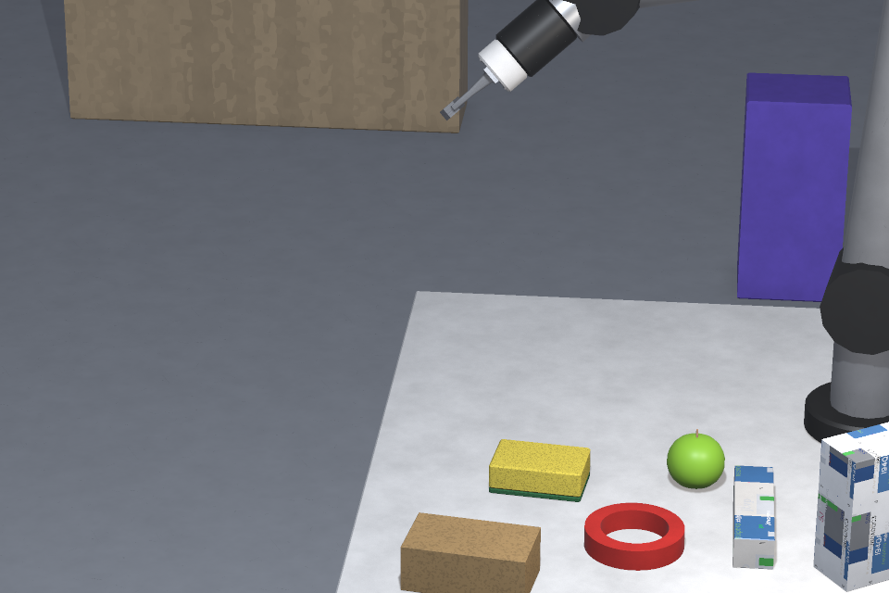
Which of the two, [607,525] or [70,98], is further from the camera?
[70,98]

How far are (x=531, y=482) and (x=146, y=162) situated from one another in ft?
9.985

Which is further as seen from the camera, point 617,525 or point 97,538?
point 97,538

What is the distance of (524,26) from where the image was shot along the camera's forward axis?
324.8cm

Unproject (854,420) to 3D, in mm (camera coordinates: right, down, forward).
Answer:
(485, 146, 3249)

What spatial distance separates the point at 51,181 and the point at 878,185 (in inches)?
122.50

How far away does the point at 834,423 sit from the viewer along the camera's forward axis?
10.639 feet

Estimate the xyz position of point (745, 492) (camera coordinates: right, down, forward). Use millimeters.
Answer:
(337, 220, 3078)

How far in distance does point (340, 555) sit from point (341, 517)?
12.8 centimetres

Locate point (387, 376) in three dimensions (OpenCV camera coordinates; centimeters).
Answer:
(-10.5, 14.8, 505.3)

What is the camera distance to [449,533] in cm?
295.5

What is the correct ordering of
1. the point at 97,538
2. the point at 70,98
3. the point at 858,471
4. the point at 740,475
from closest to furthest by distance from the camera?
the point at 858,471
the point at 740,475
the point at 97,538
the point at 70,98

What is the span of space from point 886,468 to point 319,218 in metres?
2.954

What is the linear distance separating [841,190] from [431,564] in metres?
2.509

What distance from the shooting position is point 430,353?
3.496 metres

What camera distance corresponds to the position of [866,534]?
9.617 ft

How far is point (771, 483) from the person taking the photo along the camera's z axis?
122.00 inches

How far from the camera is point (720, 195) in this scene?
19.279ft

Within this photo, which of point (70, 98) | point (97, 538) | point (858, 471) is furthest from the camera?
point (70, 98)

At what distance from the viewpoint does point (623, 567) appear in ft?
9.816

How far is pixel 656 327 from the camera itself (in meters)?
3.571

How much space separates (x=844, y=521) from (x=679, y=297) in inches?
97.13

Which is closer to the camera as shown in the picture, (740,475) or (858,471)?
(858,471)
